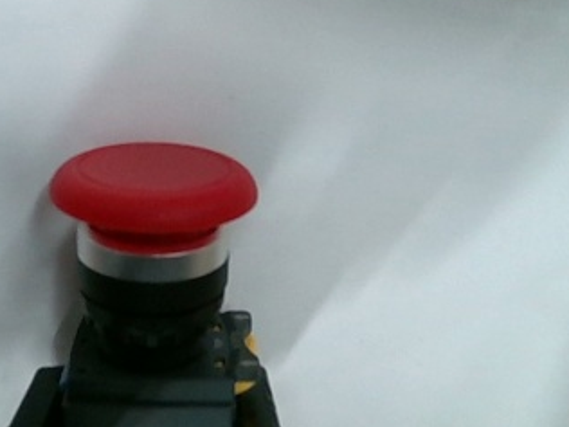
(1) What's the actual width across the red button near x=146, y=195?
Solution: 39 millimetres.
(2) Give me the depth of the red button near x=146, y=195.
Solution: 126 millimetres.
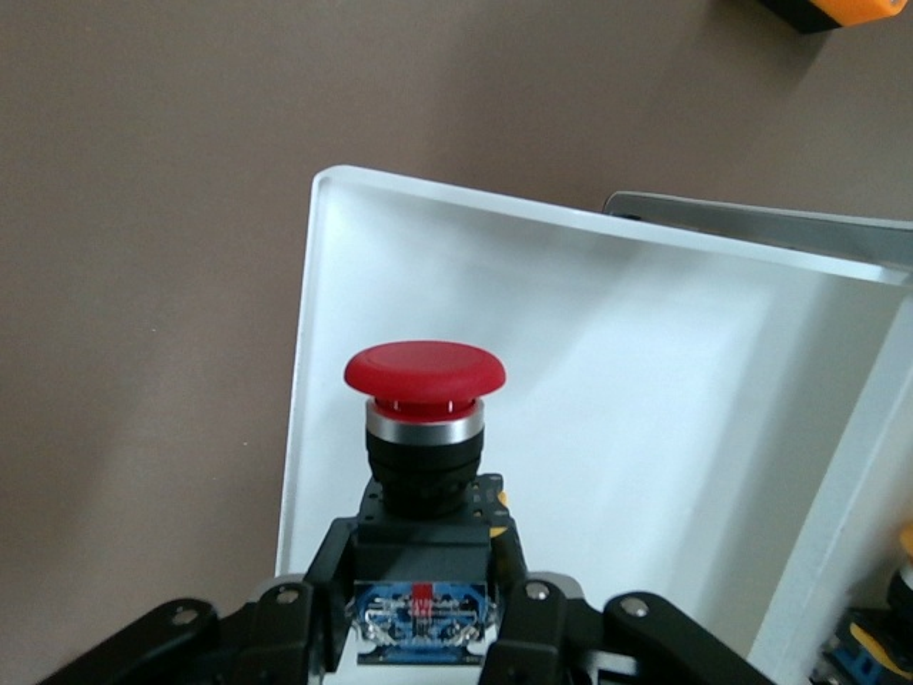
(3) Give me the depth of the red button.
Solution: 128 millimetres.
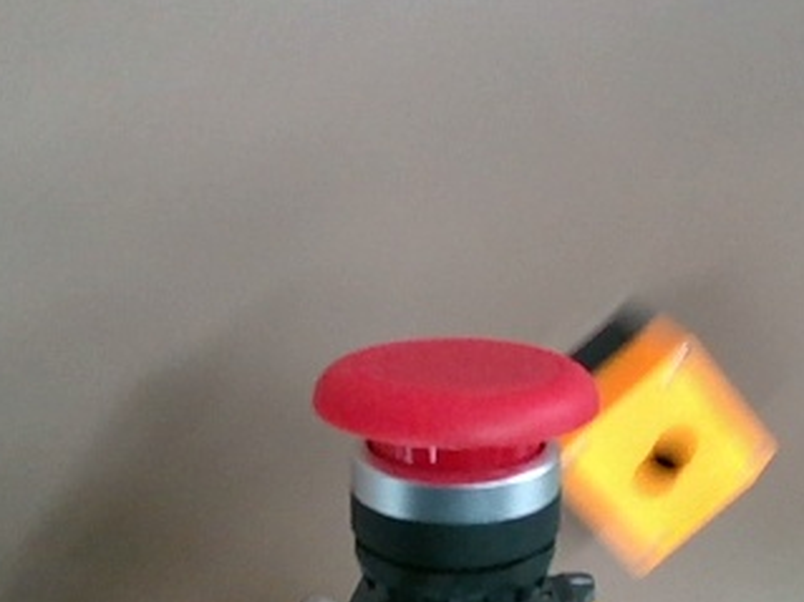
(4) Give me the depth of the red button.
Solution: 130 millimetres.
